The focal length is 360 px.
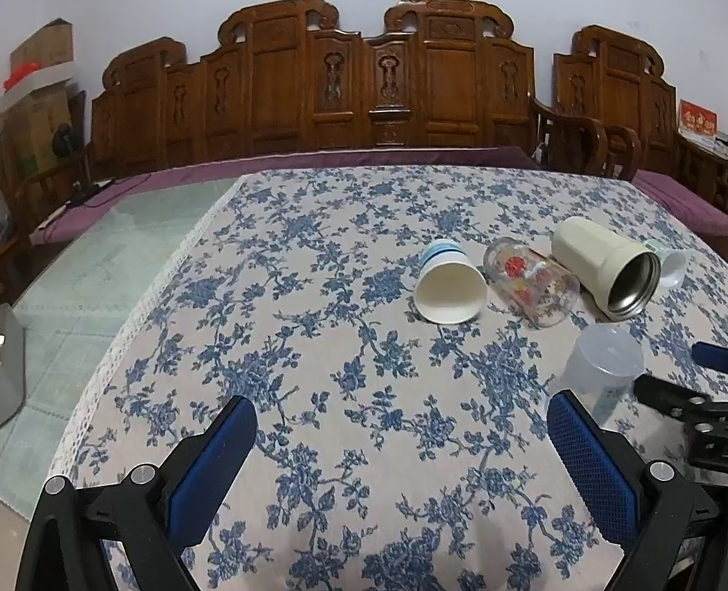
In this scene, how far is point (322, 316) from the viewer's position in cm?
38.4

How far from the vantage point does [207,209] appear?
653 millimetres

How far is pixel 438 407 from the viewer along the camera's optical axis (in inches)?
11.19

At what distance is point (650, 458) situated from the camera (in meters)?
0.207

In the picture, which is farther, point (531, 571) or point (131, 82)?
point (131, 82)

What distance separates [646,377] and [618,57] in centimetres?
171.9

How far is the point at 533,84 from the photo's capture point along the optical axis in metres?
1.192

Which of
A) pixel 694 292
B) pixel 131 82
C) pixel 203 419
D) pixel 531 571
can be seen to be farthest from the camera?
pixel 131 82

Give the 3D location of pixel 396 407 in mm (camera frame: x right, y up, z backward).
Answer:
(26, -92, -287)

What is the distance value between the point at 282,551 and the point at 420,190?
0.617 meters

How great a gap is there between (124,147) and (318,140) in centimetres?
100.3

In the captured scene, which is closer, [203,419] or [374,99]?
[203,419]

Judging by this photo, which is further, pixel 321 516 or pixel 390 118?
pixel 390 118

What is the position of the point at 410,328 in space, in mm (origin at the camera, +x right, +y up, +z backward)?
(46, -33, -362)

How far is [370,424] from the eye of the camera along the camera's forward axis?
0.898ft

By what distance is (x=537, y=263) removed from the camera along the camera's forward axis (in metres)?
0.336

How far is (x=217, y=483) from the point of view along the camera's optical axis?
0.086 metres

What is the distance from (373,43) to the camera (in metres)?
1.188

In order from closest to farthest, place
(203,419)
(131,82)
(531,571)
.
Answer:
(531,571) < (203,419) < (131,82)

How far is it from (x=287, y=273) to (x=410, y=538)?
33.8cm

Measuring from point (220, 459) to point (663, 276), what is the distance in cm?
53.6

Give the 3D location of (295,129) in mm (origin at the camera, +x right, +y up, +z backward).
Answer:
(-288, 667, -1344)

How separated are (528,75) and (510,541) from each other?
1565mm
